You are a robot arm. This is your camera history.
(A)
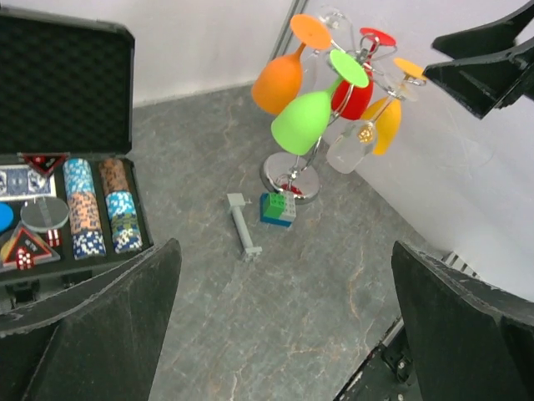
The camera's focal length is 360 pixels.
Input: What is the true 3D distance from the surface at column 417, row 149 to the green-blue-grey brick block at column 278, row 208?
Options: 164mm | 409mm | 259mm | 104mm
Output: 409mm
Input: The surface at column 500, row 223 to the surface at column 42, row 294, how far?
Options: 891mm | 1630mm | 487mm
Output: 891mm
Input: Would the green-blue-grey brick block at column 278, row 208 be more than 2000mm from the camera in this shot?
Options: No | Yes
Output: No
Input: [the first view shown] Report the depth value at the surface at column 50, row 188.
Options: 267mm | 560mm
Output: 560mm
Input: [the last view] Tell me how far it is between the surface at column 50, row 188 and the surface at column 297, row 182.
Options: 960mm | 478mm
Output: 478mm
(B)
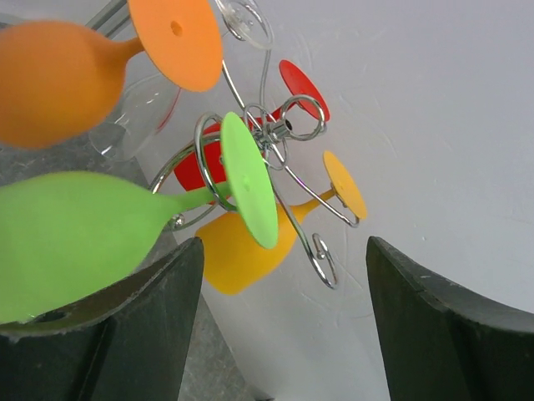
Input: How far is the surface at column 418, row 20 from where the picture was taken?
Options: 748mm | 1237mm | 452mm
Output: 452mm
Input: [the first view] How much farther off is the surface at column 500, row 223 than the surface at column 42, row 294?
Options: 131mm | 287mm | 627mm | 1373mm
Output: 287mm
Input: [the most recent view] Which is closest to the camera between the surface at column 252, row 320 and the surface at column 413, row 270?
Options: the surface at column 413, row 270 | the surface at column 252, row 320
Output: the surface at column 413, row 270
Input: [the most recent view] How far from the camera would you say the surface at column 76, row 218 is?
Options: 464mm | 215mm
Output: 215mm
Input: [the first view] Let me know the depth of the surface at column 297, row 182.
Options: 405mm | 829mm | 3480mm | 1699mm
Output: 829mm
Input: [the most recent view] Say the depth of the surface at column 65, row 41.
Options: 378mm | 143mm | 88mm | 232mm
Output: 232mm
